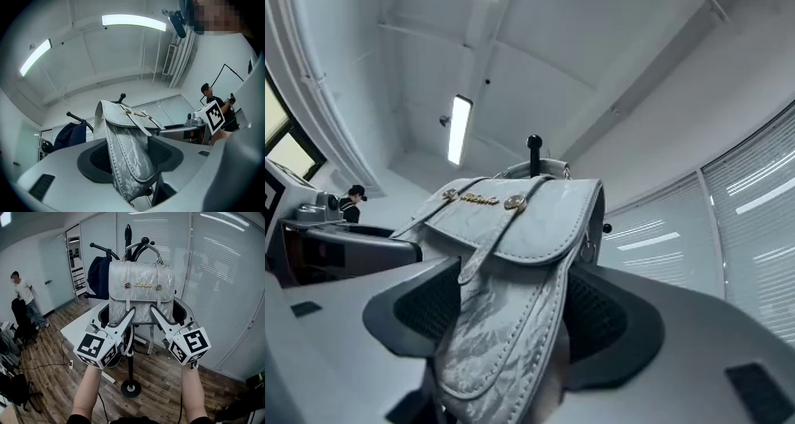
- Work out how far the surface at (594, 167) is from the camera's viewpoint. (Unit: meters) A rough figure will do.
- 2.1 metres
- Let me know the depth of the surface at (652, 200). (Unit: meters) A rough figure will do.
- 1.2 metres
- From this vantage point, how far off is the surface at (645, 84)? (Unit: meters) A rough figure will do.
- 1.4 metres
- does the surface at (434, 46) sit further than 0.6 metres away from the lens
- Yes
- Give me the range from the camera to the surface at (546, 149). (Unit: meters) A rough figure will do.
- 2.5 metres
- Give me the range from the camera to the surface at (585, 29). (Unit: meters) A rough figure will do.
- 1.0 metres
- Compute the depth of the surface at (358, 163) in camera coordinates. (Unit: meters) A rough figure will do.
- 1.6 metres
